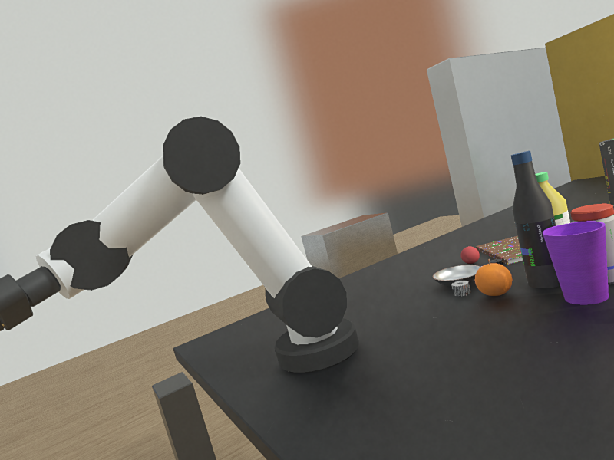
(1) camera to the bowl at (456, 274) distance pls
Solution: Roughly 87.0 centimeters.
(2) What's the depth of the surface at (282, 257) in this frame?
Solution: Roughly 61.4 centimeters.
(3) What depth does the camera see the cup at (579, 261) at?
Solution: Roughly 58.5 centimeters.
(4) Determine whether the bottle at (533, 223) is located at a distance greater than 200 centimeters from the camera. Return a boolean.
Solution: False
